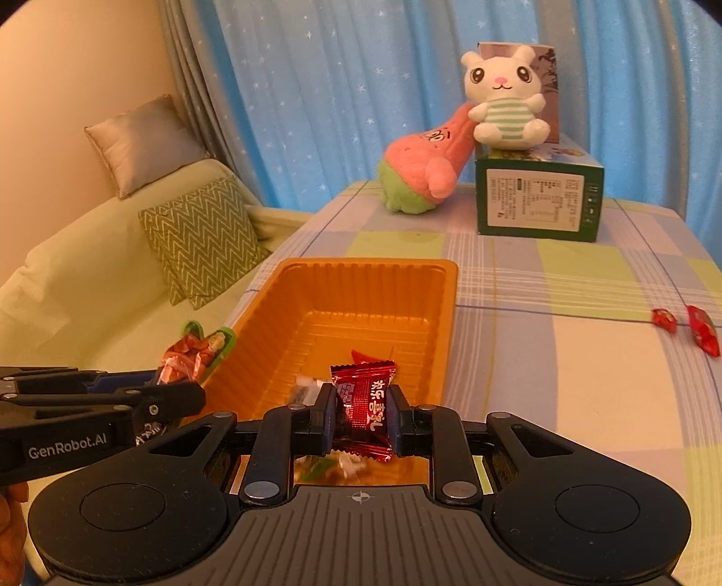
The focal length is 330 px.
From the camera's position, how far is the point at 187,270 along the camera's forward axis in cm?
107.7

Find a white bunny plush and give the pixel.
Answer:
(503, 102)

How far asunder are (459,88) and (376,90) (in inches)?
9.13

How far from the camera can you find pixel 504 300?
38.7cm

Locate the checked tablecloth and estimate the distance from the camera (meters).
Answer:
(564,352), 0.310 meters

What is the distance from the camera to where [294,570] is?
0.125 feet

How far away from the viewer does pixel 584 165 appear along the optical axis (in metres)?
0.376

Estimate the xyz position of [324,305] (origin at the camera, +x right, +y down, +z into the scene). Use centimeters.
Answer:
(-4.3, -0.8, 42.5)

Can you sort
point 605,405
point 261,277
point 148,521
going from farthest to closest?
point 261,277
point 605,405
point 148,521

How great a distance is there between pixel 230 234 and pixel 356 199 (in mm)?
663

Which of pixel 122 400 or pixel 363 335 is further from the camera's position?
pixel 363 335

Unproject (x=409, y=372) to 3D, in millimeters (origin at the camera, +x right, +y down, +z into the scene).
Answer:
(50, 60, 336)

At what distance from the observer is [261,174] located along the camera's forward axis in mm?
1341

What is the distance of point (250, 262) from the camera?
1.241m

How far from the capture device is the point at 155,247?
1059 mm

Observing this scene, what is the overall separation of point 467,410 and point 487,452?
22.2 cm

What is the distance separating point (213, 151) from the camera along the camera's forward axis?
1.354m

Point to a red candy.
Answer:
[363,401]

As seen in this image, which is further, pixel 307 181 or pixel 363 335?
pixel 307 181

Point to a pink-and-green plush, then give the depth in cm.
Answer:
(422, 174), 52.8 cm

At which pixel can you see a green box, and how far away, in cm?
[539, 199], 43.5 cm

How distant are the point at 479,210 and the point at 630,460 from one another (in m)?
0.405
